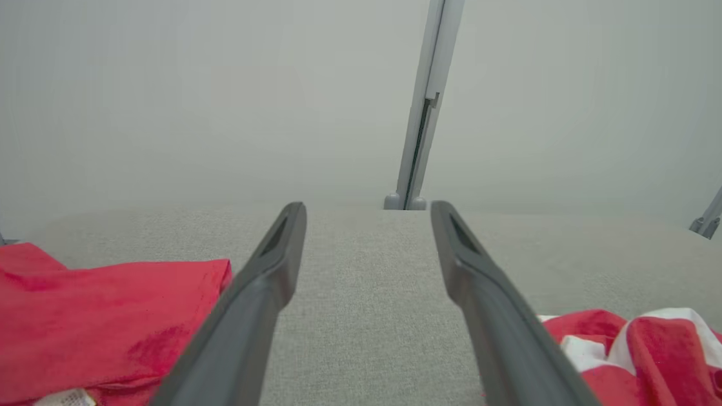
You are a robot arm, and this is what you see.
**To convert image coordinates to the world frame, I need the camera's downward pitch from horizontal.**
about 26°

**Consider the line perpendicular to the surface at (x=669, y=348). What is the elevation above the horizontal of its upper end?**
about 58°

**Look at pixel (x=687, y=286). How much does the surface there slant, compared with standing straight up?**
about 90°

